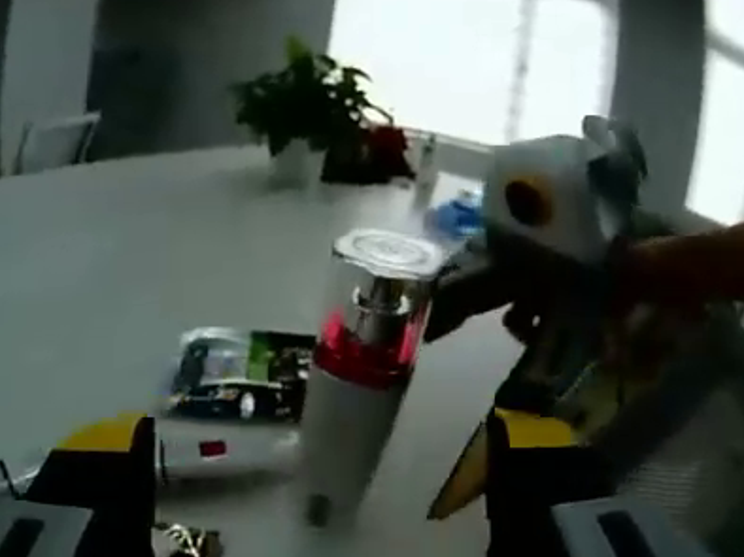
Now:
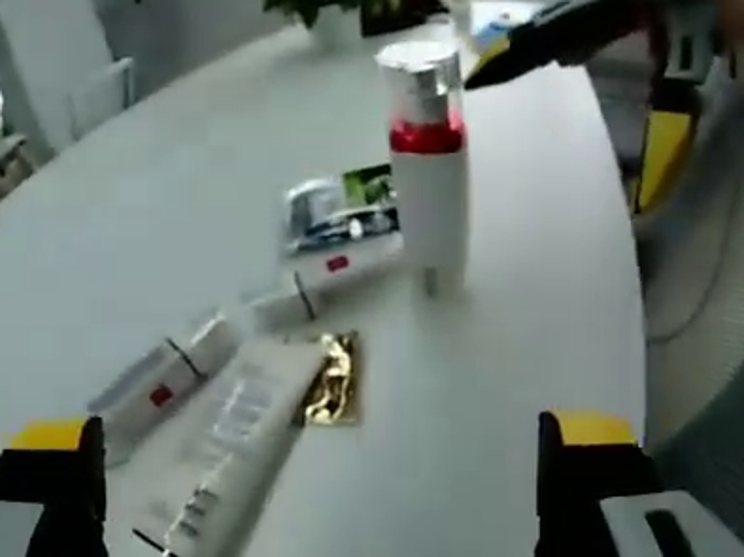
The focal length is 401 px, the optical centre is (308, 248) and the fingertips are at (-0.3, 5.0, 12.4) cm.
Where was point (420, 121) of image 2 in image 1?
[363, 338]
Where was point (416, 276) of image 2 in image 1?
[301, 494]
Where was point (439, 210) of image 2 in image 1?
[350, 447]
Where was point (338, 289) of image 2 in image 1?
[206, 478]
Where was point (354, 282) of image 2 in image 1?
[225, 474]
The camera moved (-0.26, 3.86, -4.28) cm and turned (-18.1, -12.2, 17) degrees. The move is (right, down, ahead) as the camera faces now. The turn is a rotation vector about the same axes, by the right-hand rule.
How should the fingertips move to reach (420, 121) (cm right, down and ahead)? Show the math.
Match in image 1: (363, 338)
Lens distortion: too large to triangulate
Depth by eye ~ 17.5 cm
Right of the camera ~ 5.2 cm
Down from the camera ~ -5.9 cm
From the fingertips = (right, down, depth) - fingertips = (5.2, -5.9, 17.5) - (-0.3, 5.0, 12.4) = (5.5, -10.9, 5.1) cm
Between the fingers? no
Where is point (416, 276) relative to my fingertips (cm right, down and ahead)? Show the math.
Match in image 1: (301, 494)
Lens distortion: too large to triangulate
Depth by eye ~ 23.7 cm
Right of the camera = (x - centre x) * depth / focal length = (416 - 308) * 23.7 / 401 = 6.4 cm
Down from the camera = (y - centre y) * depth / focal length = (276 - 248) * 23.7 / 401 = 1.7 cm
From the fingertips = (right, down, depth) - fingertips = (6.4, 1.7, 23.7) - (-0.3, 5.0, 12.4) = (6.7, -3.3, 11.3) cm
Between the fingers? no
